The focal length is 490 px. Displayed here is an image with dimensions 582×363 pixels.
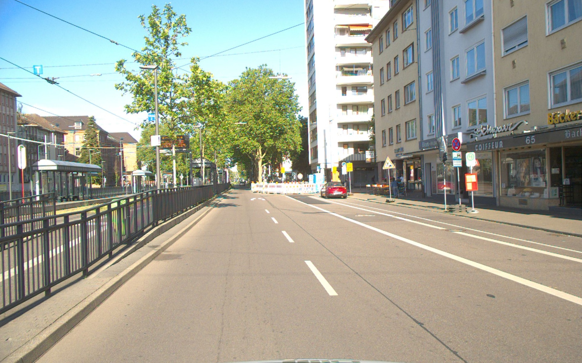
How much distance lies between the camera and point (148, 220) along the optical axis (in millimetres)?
12360

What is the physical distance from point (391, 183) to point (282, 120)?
4246 centimetres

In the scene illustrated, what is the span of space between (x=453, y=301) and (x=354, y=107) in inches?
2745

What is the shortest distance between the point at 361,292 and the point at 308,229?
9417mm

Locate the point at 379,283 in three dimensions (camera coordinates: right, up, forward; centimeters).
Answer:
(126, -152, 743)

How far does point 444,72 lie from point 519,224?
52.5 ft

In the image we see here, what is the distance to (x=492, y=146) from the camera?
2224 centimetres

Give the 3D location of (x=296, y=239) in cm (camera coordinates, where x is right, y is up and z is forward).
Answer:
(3, -158, 1324)

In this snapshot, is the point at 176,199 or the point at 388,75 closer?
the point at 176,199

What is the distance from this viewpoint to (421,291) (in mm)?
6937

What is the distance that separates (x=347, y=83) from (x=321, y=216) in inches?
2079

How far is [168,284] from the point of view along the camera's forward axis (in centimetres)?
742

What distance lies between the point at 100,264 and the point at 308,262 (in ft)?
12.4

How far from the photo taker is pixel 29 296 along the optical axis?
5661mm

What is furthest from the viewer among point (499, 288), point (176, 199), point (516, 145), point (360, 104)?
point (360, 104)

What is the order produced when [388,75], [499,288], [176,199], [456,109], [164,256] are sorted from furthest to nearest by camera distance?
[388,75] → [456,109] → [176,199] → [164,256] → [499,288]

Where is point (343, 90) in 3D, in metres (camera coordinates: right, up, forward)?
(7.56, 13.30, 77.21)

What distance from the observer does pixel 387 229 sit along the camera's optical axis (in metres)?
16.3

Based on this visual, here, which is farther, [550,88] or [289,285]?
[550,88]

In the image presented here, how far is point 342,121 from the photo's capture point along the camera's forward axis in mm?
72398

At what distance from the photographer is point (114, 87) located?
19681 mm

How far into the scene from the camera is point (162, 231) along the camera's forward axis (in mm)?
13371

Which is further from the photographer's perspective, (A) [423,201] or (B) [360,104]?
(B) [360,104]
